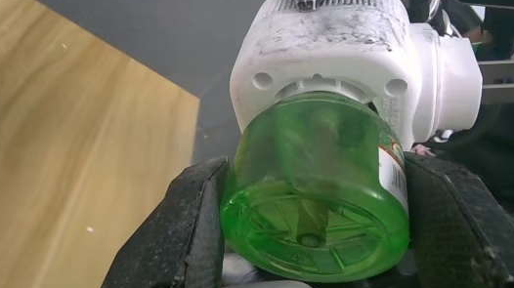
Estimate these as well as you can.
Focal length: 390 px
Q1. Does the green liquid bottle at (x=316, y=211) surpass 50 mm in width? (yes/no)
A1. no

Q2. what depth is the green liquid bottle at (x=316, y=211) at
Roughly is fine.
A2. Roughly 8 cm.

